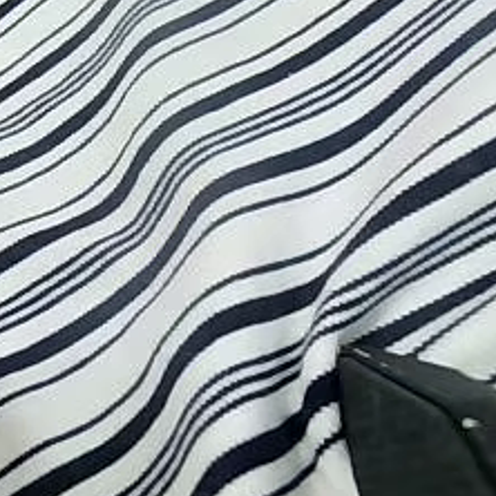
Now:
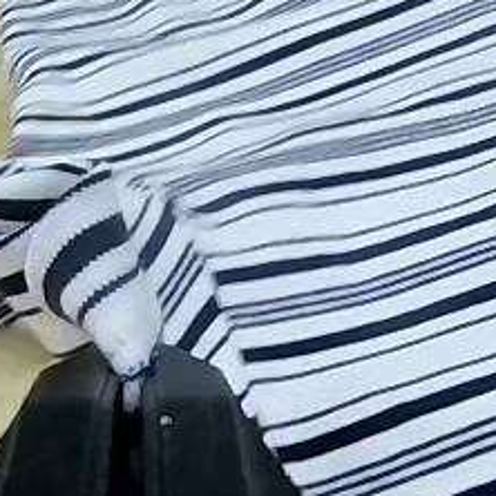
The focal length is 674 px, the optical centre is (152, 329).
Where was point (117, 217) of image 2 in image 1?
moved
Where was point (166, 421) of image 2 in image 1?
on the gripper
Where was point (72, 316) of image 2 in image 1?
moved
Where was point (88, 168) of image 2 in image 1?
moved
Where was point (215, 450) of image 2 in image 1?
on the gripper
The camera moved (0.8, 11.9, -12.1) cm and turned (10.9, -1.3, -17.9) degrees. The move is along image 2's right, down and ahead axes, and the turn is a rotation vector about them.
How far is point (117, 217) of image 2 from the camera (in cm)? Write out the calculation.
Match in image 1: it moved, so can't triangulate
Depth ≈ 10.6 cm
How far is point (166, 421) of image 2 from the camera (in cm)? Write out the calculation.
Match in image 1: it moves with the camera, so can't triangulate
Depth ≈ 7.3 cm
